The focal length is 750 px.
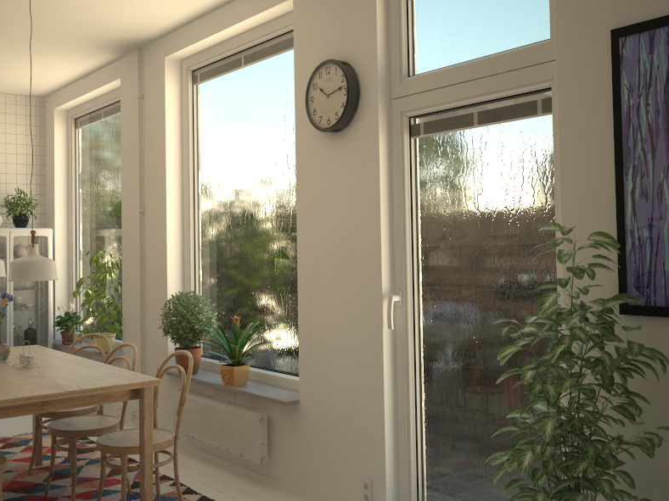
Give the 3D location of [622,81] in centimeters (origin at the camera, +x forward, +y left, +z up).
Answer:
(263, -100, 59)

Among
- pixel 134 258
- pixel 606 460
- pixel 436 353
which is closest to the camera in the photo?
pixel 606 460

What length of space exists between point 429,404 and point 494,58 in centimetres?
159

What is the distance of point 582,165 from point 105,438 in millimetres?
2600

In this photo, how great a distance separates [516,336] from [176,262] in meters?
3.28

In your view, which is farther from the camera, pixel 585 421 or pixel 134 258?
pixel 134 258

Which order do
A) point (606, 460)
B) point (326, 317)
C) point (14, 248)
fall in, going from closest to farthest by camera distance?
point (606, 460) → point (326, 317) → point (14, 248)

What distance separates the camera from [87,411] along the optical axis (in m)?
4.49

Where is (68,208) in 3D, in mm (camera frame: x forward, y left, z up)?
(7204, 2582, 411)

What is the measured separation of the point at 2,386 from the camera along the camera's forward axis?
3.33m

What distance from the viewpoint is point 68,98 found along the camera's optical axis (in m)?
6.82

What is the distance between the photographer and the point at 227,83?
5005 mm

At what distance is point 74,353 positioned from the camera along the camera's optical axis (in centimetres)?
482

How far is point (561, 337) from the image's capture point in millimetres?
2400

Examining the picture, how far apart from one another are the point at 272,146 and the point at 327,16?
981 mm

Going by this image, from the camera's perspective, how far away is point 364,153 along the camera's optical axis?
3691 millimetres

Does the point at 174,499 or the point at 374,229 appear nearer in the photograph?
the point at 374,229

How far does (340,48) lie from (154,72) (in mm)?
2134

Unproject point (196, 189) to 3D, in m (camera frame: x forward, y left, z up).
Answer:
(5.34, 0.99, 0.44)

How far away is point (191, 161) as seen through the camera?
5.36 metres

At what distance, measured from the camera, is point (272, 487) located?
431cm

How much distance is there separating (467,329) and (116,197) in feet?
13.1

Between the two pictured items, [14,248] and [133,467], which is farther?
[14,248]
